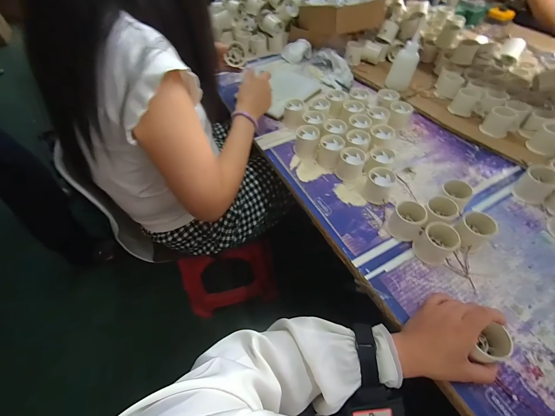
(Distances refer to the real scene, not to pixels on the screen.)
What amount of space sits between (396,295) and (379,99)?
505 millimetres

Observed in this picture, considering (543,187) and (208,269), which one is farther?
(208,269)

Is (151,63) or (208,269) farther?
(208,269)

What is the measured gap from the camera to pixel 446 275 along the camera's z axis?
17.33 inches

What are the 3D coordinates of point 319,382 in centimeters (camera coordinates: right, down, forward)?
(5.0, 20.8, 32.0)

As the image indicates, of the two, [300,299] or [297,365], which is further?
[300,299]

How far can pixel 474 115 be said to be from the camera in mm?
697

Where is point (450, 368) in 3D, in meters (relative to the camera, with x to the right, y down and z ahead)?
(0.217, 0.201, 0.337)

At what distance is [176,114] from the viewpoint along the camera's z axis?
1.321 ft

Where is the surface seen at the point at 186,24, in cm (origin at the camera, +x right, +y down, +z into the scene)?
(-14.7, -29.5, 43.1)

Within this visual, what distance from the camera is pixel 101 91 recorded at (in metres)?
0.36

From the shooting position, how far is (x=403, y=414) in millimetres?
325

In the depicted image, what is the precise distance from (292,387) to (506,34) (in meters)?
1.33

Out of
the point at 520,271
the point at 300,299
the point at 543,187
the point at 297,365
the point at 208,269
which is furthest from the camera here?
the point at 300,299

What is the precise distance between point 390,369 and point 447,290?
17.4cm

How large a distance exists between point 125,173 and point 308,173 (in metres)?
0.35

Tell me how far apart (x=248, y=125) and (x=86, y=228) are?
118.6cm

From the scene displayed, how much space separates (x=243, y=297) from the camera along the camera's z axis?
106.0cm

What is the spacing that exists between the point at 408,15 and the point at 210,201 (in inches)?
38.94

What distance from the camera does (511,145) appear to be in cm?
61.7

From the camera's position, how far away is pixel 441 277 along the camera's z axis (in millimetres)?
439

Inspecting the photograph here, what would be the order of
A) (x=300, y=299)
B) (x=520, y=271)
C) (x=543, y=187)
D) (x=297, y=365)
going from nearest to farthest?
(x=297, y=365) < (x=520, y=271) < (x=543, y=187) < (x=300, y=299)

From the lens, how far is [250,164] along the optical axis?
2.375 ft
